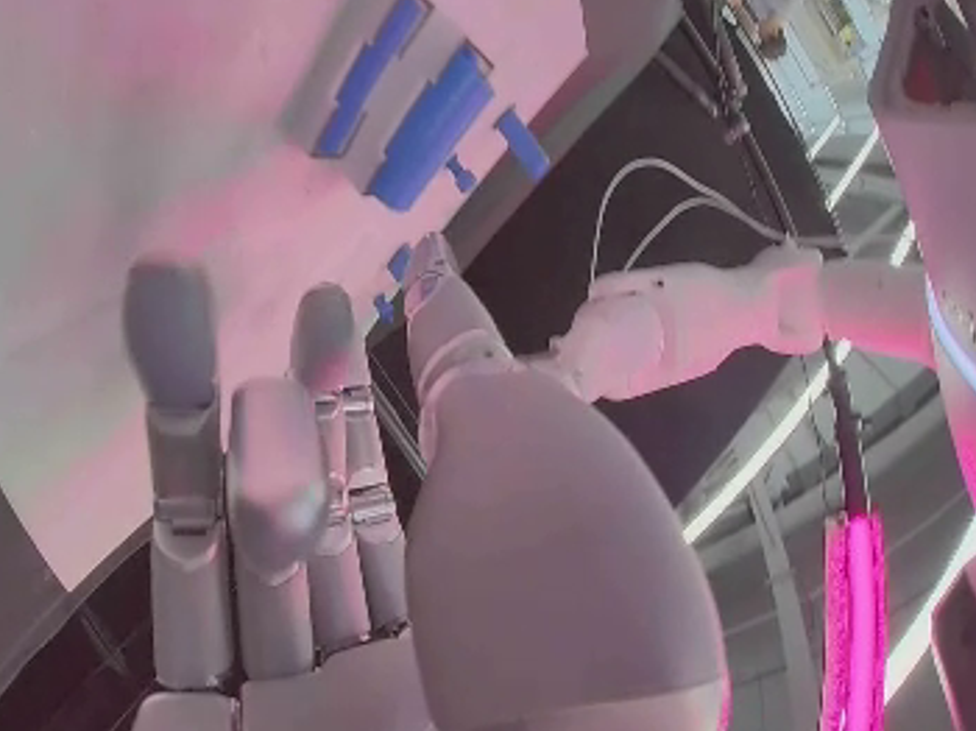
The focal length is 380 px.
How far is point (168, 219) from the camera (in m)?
0.093
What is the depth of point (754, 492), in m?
2.164
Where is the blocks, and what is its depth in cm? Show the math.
Location: (428, 121)
Edges: (382, 203), (483, 59)
Size in the image = sqrt((483 - 382)^2 + (203 - 59)^2) = 176 px
Physical size: about 6.3 cm
Distance = focal length * physical size / size in the image = 380 * 6.3 / 176 = 13.6 cm
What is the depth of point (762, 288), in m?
0.367
